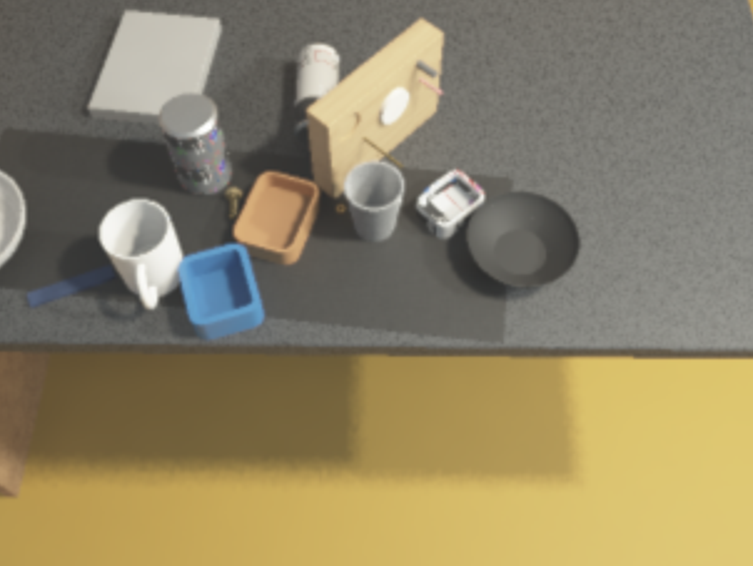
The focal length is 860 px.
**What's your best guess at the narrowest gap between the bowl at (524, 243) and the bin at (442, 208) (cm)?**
Approx. 1 centimetre

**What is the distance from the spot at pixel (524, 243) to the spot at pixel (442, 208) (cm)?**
Approx. 11 centimetres

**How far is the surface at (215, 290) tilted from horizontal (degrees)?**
Approx. 0 deg

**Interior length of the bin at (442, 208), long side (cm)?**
Approx. 7 centimetres

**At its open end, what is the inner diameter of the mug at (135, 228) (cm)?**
Approx. 7 centimetres

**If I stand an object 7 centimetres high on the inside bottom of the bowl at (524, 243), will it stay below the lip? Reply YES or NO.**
NO

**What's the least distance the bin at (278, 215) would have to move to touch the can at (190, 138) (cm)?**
Approx. 4 centimetres

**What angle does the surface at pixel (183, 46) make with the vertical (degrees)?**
Approx. 90 deg

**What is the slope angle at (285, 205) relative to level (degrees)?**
Approx. 1 deg

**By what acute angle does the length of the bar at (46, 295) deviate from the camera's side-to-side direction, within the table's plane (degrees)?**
Approx. 23 deg

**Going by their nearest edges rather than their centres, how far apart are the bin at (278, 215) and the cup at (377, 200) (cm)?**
Approx. 4 centimetres

